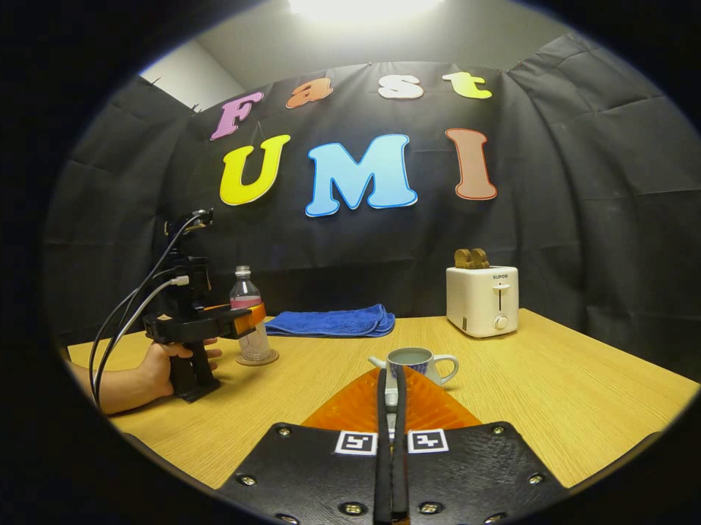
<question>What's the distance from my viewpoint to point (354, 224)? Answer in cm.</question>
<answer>69.4</answer>
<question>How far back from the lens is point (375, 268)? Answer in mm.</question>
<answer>682</answer>
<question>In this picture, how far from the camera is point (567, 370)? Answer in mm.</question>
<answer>193</answer>
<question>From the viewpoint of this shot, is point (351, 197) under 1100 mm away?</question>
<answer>yes</answer>
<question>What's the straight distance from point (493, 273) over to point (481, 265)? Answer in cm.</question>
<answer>8.0</answer>
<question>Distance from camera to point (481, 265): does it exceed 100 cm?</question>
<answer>no</answer>
